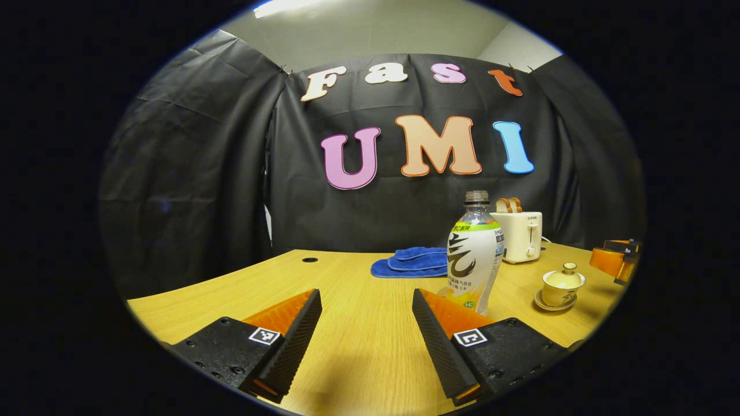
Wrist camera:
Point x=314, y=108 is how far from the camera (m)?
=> 0.714 m
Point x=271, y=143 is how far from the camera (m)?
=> 0.637 m
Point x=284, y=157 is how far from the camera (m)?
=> 0.642 m
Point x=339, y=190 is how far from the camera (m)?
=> 0.671 m
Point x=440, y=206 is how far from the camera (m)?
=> 0.610 m
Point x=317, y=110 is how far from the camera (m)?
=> 0.711 m
